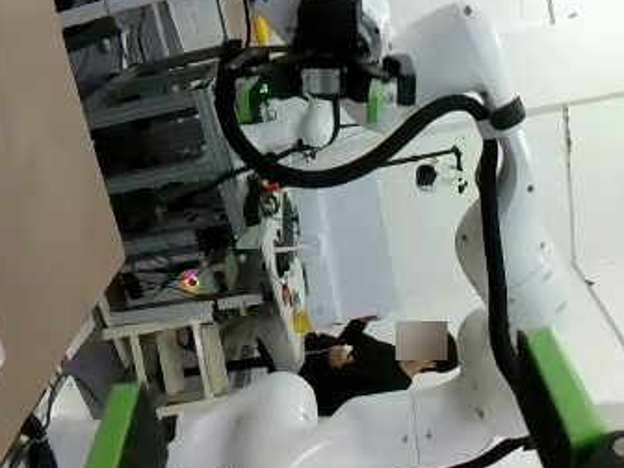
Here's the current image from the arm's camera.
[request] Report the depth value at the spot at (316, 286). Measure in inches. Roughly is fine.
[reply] about 104 inches
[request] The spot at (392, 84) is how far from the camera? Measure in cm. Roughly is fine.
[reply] about 54 centimeters
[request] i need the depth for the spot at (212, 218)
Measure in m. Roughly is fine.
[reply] about 2.68 meters
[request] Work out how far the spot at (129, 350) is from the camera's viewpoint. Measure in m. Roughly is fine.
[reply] about 2.97 meters
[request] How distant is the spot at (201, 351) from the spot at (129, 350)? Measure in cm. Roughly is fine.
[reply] about 38 centimeters
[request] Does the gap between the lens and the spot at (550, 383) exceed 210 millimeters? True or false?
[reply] false
